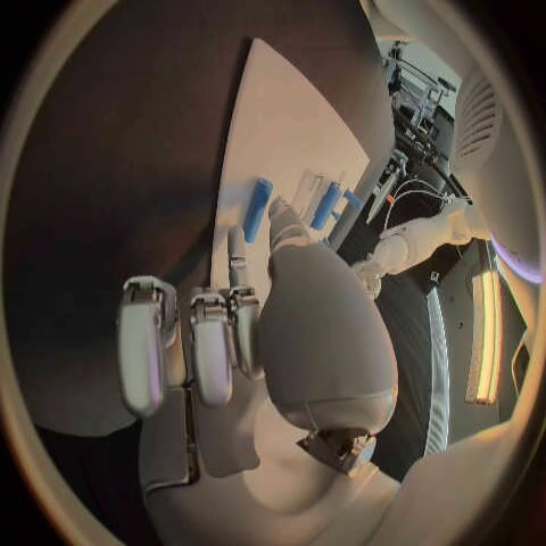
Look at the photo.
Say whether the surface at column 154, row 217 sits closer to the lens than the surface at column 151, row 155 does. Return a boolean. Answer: False
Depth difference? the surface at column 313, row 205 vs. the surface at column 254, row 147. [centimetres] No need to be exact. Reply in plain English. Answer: It's 10cm farther away.
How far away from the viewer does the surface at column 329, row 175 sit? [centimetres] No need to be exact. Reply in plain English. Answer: About 21cm.
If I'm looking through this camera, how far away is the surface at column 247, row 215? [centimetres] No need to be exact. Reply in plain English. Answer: About 14cm from the camera.
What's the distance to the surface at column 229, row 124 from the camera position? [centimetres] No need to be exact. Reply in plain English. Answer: I'd say 8cm.
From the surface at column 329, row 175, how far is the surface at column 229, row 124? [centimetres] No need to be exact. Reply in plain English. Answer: About 18cm apart.
